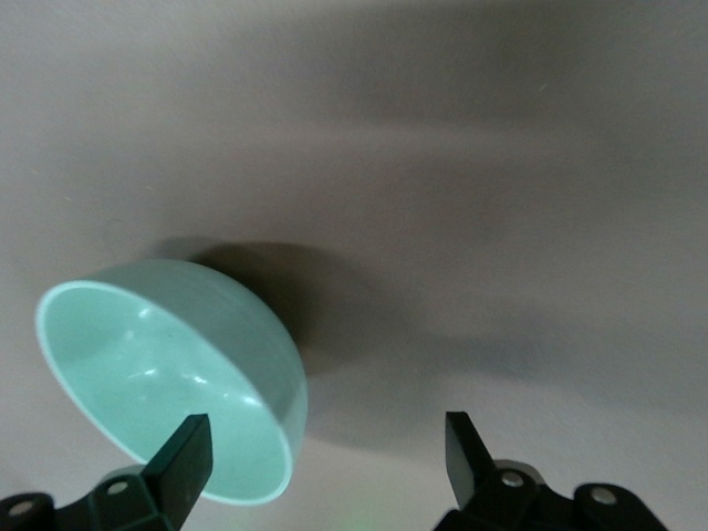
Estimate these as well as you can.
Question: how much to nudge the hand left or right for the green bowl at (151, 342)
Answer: Left: 10.6 cm.

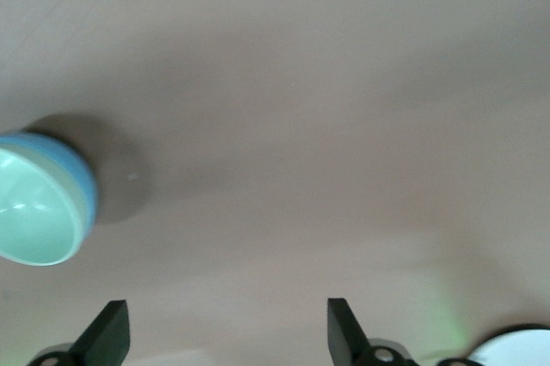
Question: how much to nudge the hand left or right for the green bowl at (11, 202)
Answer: Left: 24.4 cm.

